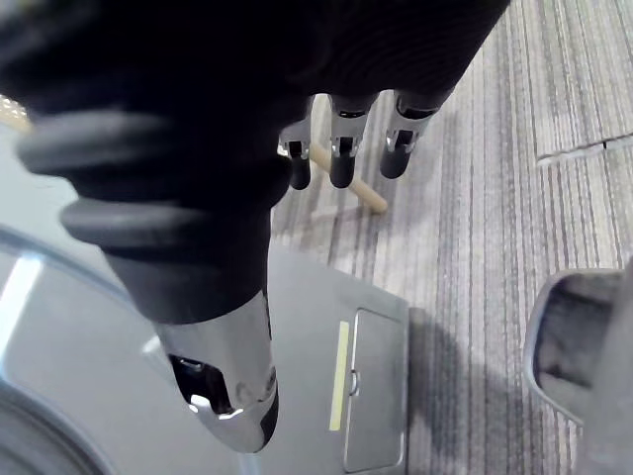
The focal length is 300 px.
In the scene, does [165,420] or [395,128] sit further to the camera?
[165,420]

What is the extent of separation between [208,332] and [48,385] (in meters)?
0.161

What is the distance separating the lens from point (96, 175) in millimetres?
51

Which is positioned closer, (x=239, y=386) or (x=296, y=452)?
(x=239, y=386)

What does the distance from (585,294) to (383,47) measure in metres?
0.216

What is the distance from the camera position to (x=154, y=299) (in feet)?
0.206

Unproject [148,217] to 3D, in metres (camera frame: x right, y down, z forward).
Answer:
(-0.029, -0.006, 0.053)

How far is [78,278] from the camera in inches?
6.98

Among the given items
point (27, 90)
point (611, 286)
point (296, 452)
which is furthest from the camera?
point (296, 452)

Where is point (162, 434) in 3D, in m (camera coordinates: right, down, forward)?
(-0.095, 0.121, 0.193)

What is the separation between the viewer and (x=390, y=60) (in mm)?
67

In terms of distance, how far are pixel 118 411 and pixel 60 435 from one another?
28 mm

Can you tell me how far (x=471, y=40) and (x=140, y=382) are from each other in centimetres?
23.1

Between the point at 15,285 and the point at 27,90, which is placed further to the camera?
the point at 15,285

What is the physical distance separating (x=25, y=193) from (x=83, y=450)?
0.150 m

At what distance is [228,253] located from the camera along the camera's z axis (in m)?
0.061

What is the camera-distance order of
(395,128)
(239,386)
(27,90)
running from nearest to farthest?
(27,90) → (239,386) → (395,128)

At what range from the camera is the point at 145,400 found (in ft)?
0.624

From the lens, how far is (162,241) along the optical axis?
55mm

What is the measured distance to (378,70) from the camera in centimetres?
6.9

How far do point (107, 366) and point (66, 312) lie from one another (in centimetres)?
4.0

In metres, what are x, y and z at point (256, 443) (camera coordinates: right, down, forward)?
(-0.016, 0.061, 0.093)

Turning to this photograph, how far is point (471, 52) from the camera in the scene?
0.239 ft
